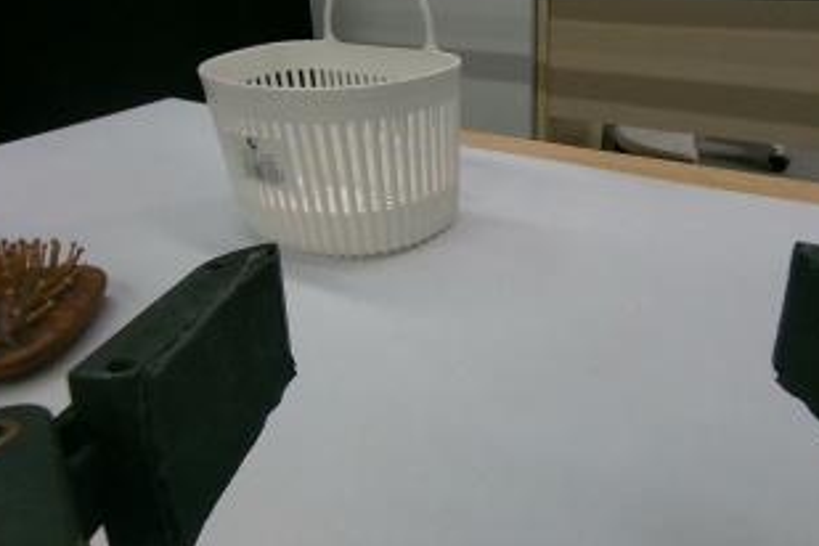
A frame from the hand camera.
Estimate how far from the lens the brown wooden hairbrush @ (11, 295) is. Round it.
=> Approx. 26 cm.
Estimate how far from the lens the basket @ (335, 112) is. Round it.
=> Approx. 29 cm.
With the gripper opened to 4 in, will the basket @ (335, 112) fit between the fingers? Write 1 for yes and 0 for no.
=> 0
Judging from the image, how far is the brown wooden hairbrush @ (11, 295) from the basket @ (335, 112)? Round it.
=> Approx. 17 cm.
